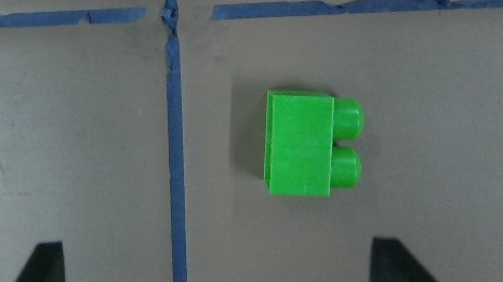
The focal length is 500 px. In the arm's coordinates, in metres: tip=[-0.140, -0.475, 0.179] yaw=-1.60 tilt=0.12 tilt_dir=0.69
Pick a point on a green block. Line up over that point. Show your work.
Green block: at (310, 145)
Where the gripper would land: (217, 152)
Gap right in the image: about 0.059 m
Gap up in the image: about 0.010 m
Image right, in the arm's axes = (cos(yaw), sin(yaw)) = (cos(-1.60), sin(-1.60)) = (-0.029, -1.000)
Image up, in the arm's axes = (-sin(yaw), cos(yaw)) = (1.000, -0.029)
Move = gap right * image right + gap up * image up = 0.059 * (-0.029, -1.000) + 0.010 * (1.000, -0.029) = (0.008, -0.059) m
New position = tip + move = (-0.140, -0.475) + (0.008, -0.059) = (-0.132, -0.534) m
Distance to move = sqrt(0.008^2 + (-0.059)^2) = 0.060 m
Already lined up (within 0.02 m)? 0.060 >= 0.02, so no
